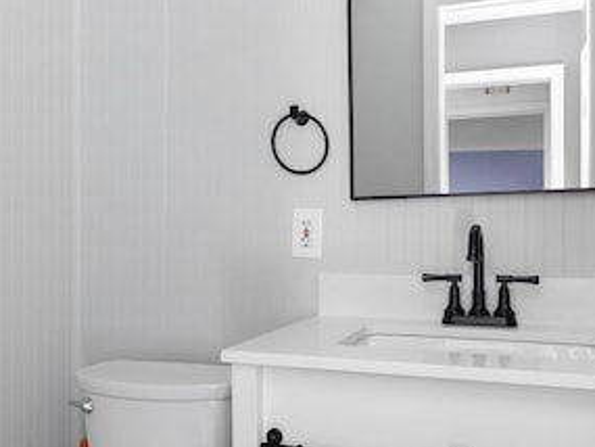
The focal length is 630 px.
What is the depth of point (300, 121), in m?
1.612
